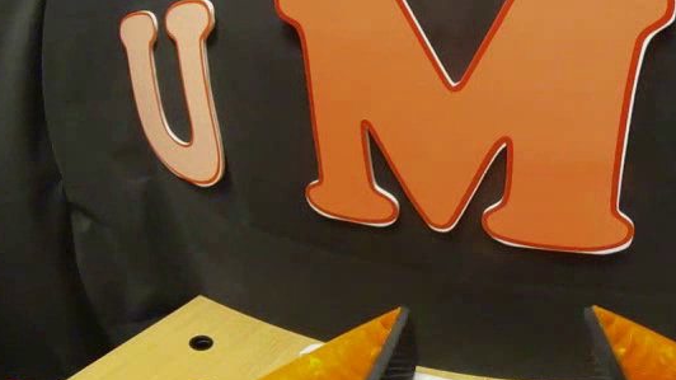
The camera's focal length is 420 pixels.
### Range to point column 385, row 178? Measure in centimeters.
41.7 centimeters.

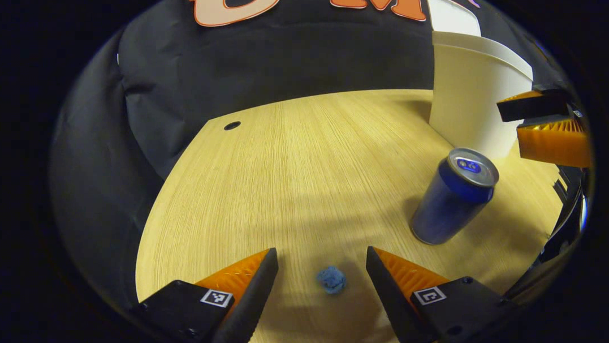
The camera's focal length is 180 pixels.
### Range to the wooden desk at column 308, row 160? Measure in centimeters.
28.5 centimeters.

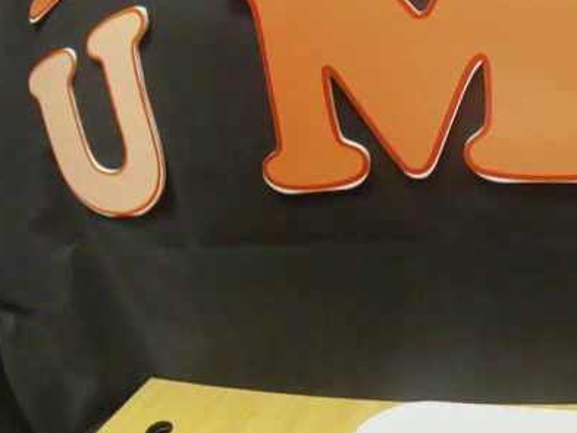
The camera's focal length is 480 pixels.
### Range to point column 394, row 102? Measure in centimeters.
40.5 centimeters.

